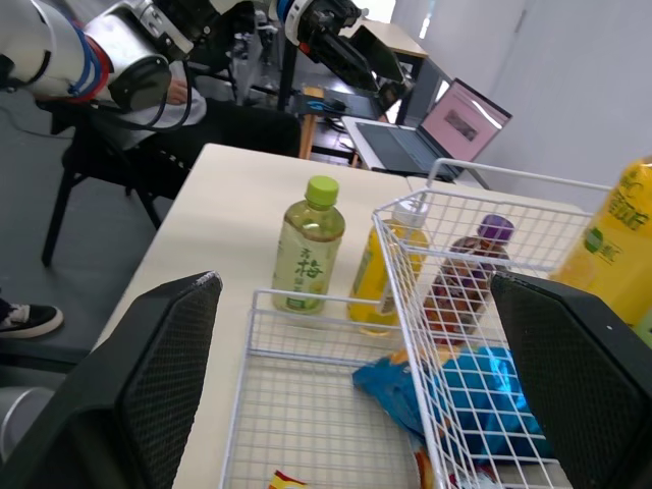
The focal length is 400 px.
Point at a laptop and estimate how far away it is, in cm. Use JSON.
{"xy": [465, 119], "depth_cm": 116.8}
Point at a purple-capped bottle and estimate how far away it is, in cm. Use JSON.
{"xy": [470, 285], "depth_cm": 38.0}
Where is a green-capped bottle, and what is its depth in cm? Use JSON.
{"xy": [313, 224], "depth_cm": 36.4}
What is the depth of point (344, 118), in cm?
130.3
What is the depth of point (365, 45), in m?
0.371
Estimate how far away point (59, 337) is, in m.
1.052
